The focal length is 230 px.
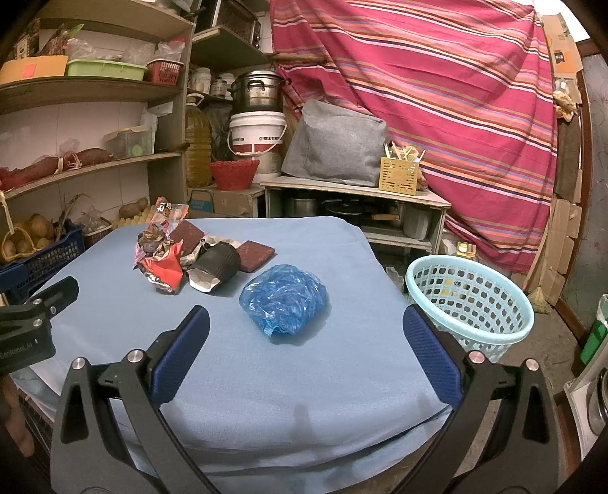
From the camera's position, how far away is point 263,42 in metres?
1.03

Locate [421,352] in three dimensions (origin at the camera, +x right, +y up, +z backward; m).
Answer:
(0.051, -0.047, -0.084)

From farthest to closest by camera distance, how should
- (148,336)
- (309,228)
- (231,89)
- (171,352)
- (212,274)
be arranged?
1. (231,89)
2. (309,228)
3. (212,274)
4. (148,336)
5. (171,352)

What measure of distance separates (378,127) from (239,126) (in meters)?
0.67

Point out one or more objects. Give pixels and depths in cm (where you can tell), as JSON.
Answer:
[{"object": "crumpled blue plastic bag", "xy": [283, 298], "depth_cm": 25.0}, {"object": "low cabinet", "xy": [353, 198]}, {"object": "striped red drape", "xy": [437, 95], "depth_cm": 90.5}, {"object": "flattened black paper cup", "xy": [217, 266], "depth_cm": 31.2}, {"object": "pale blue perforated basket", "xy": [469, 304], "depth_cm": 39.9}, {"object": "white bucket", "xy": [257, 133], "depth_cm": 104.5}]

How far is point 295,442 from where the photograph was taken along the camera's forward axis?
0.14 metres

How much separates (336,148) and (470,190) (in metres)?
0.77

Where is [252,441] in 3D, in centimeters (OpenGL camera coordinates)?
(-4.1, -16.0, -13.4)

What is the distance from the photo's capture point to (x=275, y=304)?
0.791 ft

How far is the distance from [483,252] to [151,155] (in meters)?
1.78

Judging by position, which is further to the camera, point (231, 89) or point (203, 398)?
point (231, 89)

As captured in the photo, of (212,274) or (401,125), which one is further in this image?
(401,125)

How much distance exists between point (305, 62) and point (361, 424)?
1.50 meters

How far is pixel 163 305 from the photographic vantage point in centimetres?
28.6

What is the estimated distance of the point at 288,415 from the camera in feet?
0.52

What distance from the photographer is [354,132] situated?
86.8 centimetres

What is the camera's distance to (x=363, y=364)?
21.4cm

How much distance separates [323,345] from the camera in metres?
0.24
